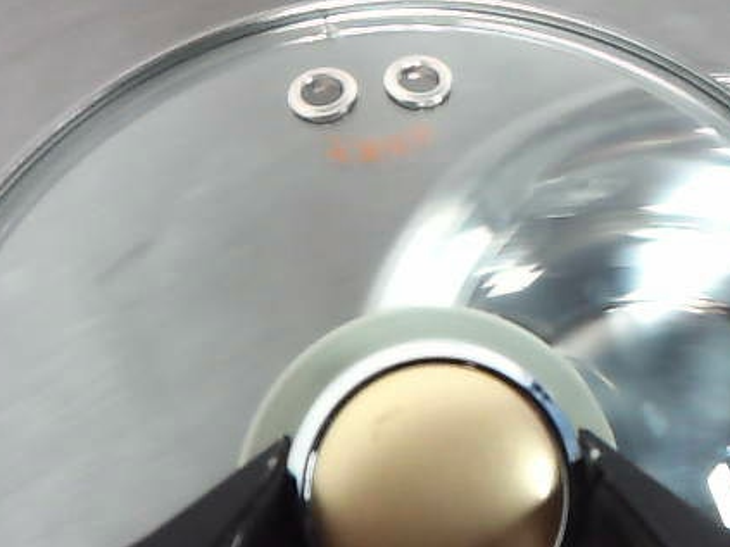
Would you say the point at 527,459 is behind the point at 289,52, depth-wise, from the camera's view?
no
i need the depth for the point at 406,0
[mm]
207 millimeters
The point at 318,409 closer than 90 millimeters to the lens?
no
how far is the point at 480,423 from the point at 289,52 in real life
[mm]
133 millimeters
Give me the range from the camera to the point at 327,511. [mm]
109 millimeters
